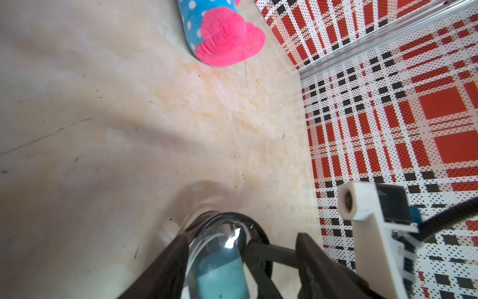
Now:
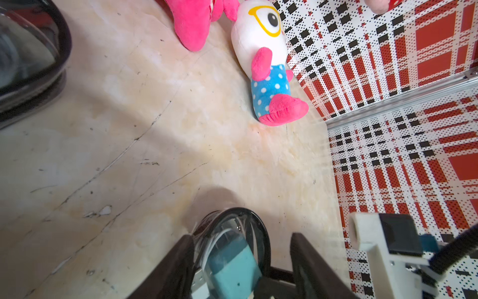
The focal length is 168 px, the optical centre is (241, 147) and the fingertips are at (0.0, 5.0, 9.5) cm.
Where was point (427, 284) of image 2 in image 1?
[408, 250]
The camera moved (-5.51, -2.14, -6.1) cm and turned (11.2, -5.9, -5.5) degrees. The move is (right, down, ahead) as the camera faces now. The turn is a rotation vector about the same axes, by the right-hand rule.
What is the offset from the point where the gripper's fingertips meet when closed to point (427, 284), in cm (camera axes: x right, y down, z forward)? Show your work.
Same point in image 1: (408, 250)
Lens distortion: small
Without the rotation = (408, 250) rotated by (-11.2, 5.9, 5.5) degrees = (468, 345)
Parallax in y = 345 - 284 = 61 px
Pixels from centre = 345 - 147 = 198 px
Depth = (focal length × move down - pixels from centre × move ahead) / parallax = (168 × (-2.14) - 198 × (-6.1)) / 61 = (-359.52 - (-1207.8)) / 61 = 848.28 / 61 = 13.9 cm
Right of the camera ≈ 15.4 cm
Down from the camera ≈ 10.6 cm
From the fingertips = (right, down, depth) - fingertips = (15.4, 10.6, 13.9) - (0.0, 5.0, 9.5) = (15.4, 5.6, 4.4) cm
If I closed now, would that point be between the fingertips? no
